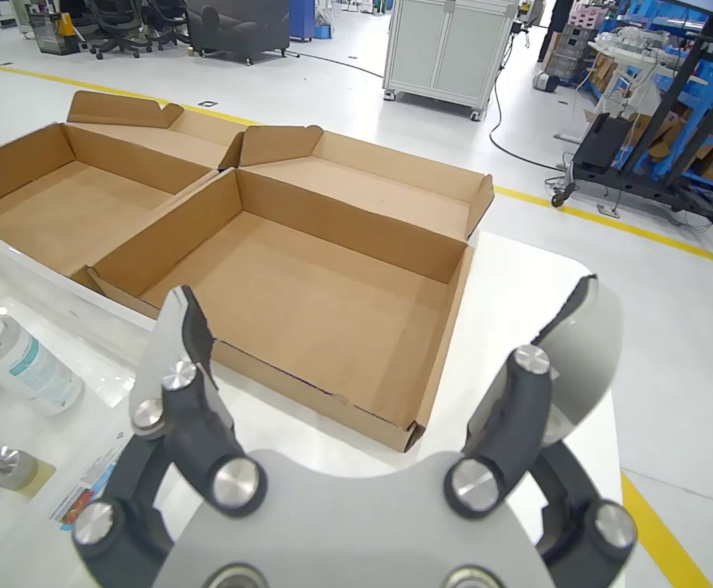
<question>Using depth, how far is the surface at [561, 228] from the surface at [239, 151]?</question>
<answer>Approximately 1.51 m</answer>
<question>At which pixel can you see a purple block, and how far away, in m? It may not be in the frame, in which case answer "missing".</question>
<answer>missing</answer>
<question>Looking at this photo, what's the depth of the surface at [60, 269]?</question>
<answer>Approximately 0.36 m</answer>
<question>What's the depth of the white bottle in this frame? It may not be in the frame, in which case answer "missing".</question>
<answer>Approximately 0.22 m</answer>
